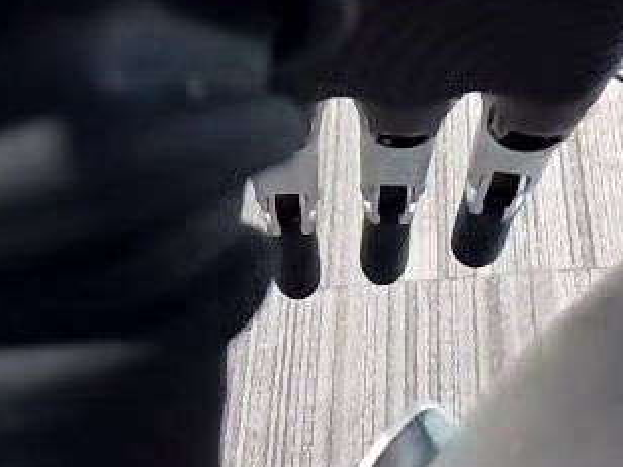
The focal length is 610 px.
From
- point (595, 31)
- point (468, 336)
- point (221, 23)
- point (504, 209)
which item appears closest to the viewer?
point (221, 23)

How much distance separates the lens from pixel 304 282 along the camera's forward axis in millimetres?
187

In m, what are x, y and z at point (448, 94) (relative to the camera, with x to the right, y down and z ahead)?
(0.018, -0.019, 0.085)

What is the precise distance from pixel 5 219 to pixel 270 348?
513mm

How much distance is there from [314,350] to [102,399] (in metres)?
0.494

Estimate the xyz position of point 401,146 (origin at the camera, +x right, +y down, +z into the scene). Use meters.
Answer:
(0.020, -0.019, 0.142)

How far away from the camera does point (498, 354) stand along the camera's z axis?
484mm

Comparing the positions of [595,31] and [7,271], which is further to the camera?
[595,31]

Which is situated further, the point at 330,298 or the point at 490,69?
the point at 330,298

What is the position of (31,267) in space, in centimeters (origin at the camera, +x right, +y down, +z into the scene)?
(-2.2, 0.3, 5.0)

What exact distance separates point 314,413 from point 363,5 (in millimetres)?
472

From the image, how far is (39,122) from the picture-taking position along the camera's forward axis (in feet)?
0.156

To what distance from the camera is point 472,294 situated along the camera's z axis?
52.0 cm

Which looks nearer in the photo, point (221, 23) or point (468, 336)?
point (221, 23)

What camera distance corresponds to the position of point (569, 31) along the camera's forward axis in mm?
75

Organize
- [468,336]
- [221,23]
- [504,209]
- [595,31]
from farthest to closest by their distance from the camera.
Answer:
[468,336], [504,209], [595,31], [221,23]

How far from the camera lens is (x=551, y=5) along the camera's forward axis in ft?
0.230

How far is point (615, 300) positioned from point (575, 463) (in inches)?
1.06

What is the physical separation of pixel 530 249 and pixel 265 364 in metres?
0.256

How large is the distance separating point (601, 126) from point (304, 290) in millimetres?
486

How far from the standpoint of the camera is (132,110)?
0.152 ft

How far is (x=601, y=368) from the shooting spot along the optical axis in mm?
91

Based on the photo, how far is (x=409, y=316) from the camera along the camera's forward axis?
52.6 centimetres
